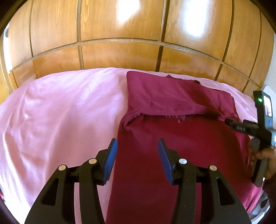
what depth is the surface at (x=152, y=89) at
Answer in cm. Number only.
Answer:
26.5
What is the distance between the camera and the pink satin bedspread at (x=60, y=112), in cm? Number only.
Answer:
21.6
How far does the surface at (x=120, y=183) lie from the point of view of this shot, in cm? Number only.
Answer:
12.3
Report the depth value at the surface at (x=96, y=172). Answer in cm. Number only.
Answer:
6.5
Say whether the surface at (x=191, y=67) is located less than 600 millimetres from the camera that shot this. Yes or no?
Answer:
Yes.
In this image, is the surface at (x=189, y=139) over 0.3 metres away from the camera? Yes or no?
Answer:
No.
